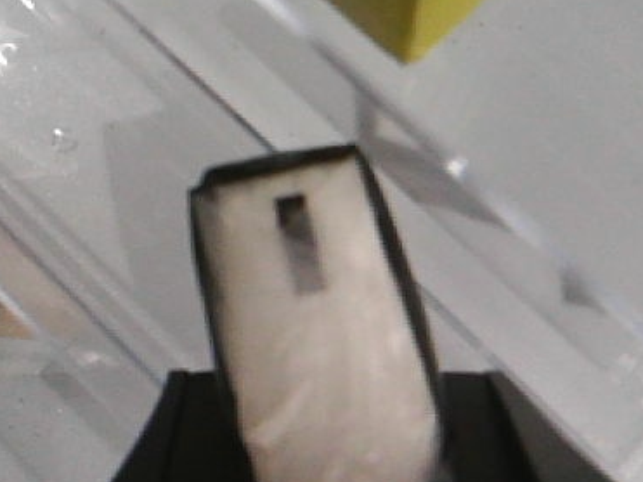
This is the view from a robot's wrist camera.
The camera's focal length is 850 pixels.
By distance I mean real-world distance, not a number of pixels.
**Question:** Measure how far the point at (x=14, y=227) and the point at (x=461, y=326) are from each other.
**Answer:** around 13.9 centimetres

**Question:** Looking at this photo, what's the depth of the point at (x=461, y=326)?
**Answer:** around 25.7 centimetres

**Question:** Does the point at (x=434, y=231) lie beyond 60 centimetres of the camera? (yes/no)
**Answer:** no

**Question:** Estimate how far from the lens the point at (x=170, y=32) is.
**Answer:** around 27.2 centimetres

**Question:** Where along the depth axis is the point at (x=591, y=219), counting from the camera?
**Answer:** around 26.1 centimetres

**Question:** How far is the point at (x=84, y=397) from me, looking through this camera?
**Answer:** around 25.6 centimetres

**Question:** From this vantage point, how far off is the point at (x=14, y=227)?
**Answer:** around 26.2 centimetres

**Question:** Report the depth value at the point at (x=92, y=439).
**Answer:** around 25.4 centimetres

